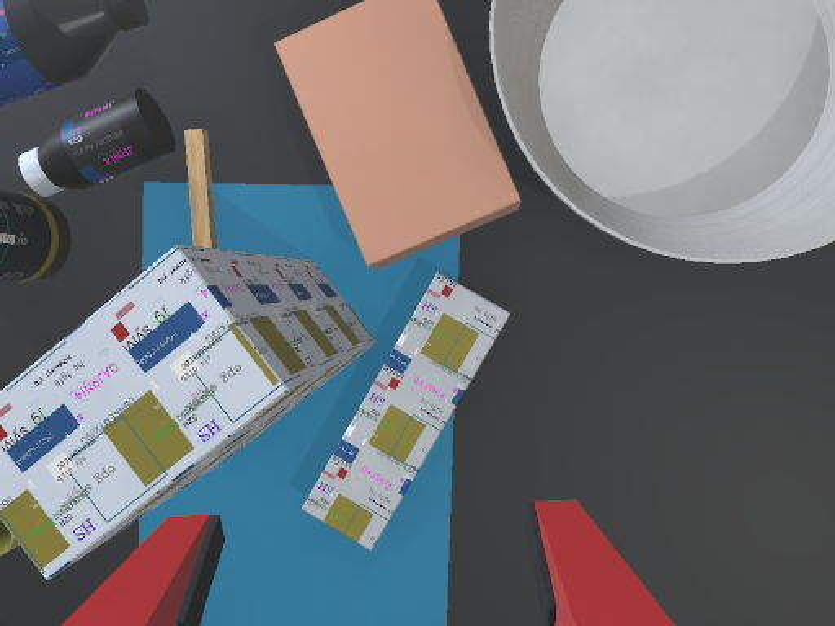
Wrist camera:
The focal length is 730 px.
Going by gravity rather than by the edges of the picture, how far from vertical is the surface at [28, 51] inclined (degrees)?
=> 50
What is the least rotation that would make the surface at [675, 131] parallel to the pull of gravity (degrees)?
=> 90
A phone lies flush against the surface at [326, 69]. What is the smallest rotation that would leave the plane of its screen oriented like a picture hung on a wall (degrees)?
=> 90
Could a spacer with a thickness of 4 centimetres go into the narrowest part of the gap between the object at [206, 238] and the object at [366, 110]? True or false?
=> true
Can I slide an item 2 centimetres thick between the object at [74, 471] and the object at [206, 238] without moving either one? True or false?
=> true
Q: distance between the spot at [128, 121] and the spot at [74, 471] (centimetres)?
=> 25
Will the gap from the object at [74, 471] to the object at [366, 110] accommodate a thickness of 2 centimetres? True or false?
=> true
